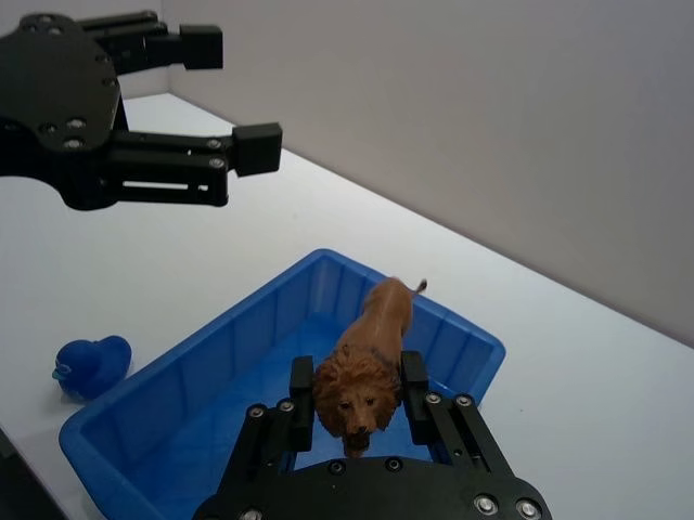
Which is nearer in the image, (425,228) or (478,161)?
(478,161)

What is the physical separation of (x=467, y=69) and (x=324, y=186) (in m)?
0.247

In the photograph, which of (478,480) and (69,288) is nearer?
(478,480)

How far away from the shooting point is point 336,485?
105 mm

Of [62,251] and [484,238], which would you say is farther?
[484,238]

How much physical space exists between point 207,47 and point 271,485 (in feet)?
0.634

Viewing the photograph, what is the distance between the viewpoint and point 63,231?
0.468 meters

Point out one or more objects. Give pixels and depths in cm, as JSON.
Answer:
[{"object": "orange-brown lion doll", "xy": [374, 324], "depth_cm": 17.4}]

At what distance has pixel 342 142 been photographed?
643mm

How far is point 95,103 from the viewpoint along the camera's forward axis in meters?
0.145

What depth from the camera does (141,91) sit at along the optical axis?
2.598ft

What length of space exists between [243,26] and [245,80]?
0.081m

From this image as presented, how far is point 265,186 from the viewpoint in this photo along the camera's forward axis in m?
0.604

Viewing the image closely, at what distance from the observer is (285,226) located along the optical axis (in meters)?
0.537

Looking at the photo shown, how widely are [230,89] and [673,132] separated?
63.4 centimetres

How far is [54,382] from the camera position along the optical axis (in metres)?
0.328

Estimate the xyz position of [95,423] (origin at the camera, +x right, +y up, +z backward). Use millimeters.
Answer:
(-138, -91, -235)

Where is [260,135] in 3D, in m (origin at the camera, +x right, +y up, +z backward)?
(-0.031, 0.047, -0.161)
